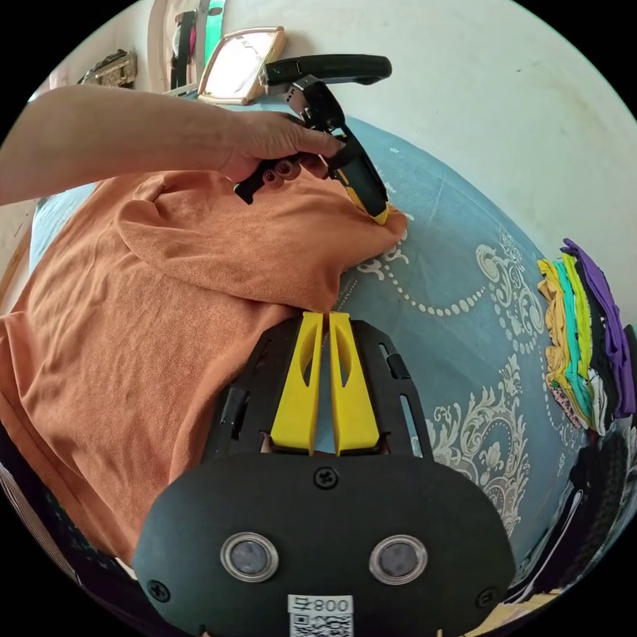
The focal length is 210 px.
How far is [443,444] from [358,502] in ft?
0.727

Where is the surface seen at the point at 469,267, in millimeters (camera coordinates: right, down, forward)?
(260, -89, 291)

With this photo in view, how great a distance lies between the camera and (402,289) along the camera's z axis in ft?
0.830

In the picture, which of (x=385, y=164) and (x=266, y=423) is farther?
(x=385, y=164)

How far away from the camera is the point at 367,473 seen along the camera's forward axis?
0.045 m

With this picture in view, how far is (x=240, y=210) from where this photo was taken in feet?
0.807

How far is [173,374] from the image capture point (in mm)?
176

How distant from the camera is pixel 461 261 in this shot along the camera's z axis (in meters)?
0.292

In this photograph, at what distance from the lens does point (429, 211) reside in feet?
1.074

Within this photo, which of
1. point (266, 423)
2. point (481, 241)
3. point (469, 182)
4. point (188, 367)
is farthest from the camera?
point (469, 182)

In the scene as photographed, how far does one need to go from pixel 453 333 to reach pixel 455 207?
1.022 feet

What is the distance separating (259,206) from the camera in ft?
0.818

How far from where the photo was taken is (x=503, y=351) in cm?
24.1

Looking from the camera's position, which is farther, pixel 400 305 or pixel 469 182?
pixel 469 182

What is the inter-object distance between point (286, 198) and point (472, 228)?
380 millimetres

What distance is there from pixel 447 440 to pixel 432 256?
0.262 metres

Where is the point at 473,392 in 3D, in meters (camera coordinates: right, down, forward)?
(0.201, 0.097, 0.211)

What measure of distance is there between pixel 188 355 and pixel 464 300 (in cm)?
36.8

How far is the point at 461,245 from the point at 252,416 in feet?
1.349

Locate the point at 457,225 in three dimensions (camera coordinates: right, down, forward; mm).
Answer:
(276, -187, 329)

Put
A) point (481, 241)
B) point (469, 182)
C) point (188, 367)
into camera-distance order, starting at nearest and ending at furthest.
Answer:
1. point (188, 367)
2. point (481, 241)
3. point (469, 182)

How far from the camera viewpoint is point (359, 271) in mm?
254

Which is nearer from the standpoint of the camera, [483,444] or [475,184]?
[483,444]
